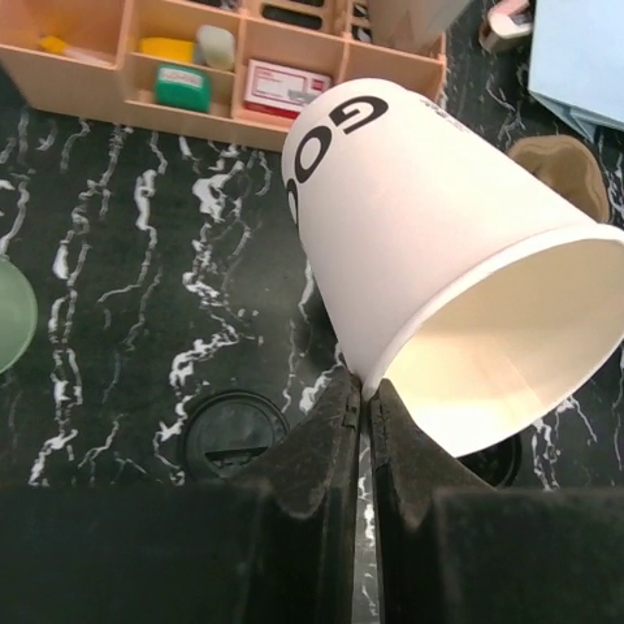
Give me the direct distance from the white paper cup at (416, 259) to the black lid at (235, 425). [mm] Digits only.
Answer:
365
What's the biggest dimension of the white paper cup, in mm? Digits only.
Answer:
120
Which is the more faraway one, the white paper cup or the black lid at (235, 425)?
Answer:
black lid
